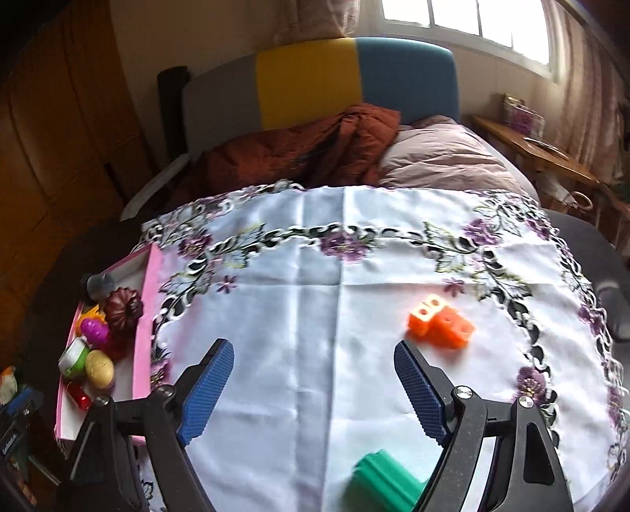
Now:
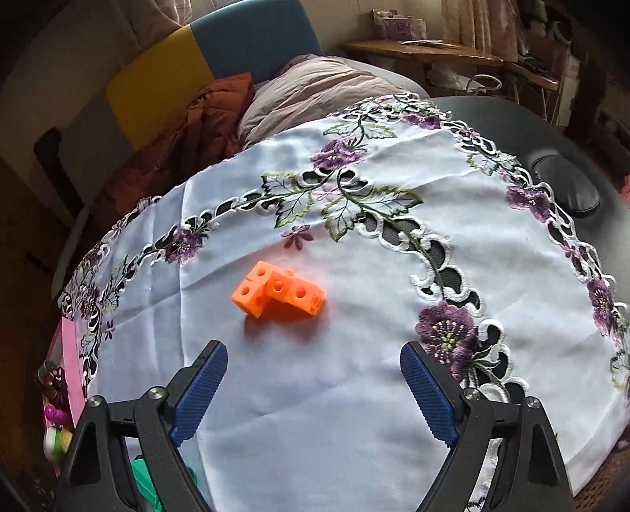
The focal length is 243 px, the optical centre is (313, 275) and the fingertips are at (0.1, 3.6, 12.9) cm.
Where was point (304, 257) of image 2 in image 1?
[455, 304]
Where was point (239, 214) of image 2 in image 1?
[405, 245]
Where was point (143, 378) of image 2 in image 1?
[272, 349]
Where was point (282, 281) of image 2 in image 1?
[451, 316]
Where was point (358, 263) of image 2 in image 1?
[490, 323]
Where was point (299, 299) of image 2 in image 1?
[463, 333]
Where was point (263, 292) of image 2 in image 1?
[433, 318]
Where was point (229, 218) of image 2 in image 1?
[396, 244]
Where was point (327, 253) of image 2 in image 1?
[471, 307]
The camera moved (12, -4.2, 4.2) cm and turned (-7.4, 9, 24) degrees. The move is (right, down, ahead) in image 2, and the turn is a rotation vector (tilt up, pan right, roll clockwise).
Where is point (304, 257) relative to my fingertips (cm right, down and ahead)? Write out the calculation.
In image 1: (455, 304)
Lens distortion: too large to triangulate
Depth by eye ≈ 20.6 cm
Right of the camera = (x − centre x) × depth ÷ focal length = (304 − 313) × 20.6 ÷ 243 = -0.8 cm
Down from the camera = (y − centre y) × depth ÷ focal length = (257 − 275) × 20.6 ÷ 243 = -1.5 cm
Offset = (right, down, depth) − fingertips = (-0.8, -1.5, 20.6) − (0.1, 3.6, 12.9) = (-0.9, -5.1, 7.7) cm
Between the fingers? no
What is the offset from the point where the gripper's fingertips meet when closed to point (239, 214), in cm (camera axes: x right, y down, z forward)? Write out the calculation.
In image 1: (405, 245)
Lens distortion: too large to triangulate
Depth by eye ≈ 25.4 cm
Right of the camera ≈ -8.3 cm
Down from the camera ≈ -6.8 cm
Offset = (right, down, depth) − fingertips = (-8.3, -6.8, 25.4) − (0.1, 3.6, 12.9) = (-8.4, -10.4, 12.5) cm
Between the fingers? no
